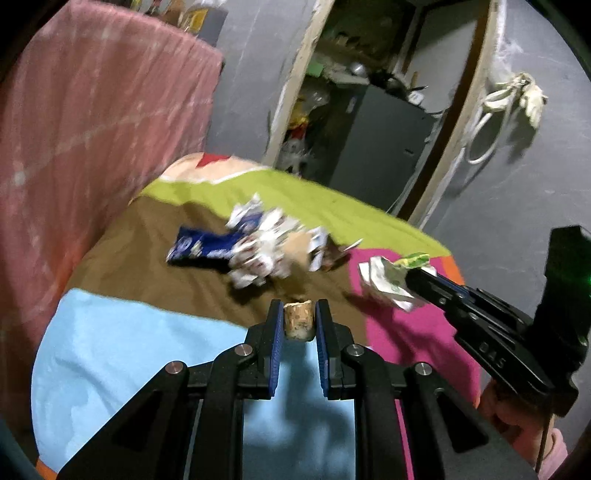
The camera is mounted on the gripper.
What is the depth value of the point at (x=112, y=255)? Approximately 145 mm
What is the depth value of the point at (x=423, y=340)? Approximately 188 mm
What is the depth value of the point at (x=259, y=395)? Approximately 66 mm
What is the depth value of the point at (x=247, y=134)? Approximately 647 mm
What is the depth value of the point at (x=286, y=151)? Approximately 1509 mm
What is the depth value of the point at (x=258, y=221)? Approximately 243 mm
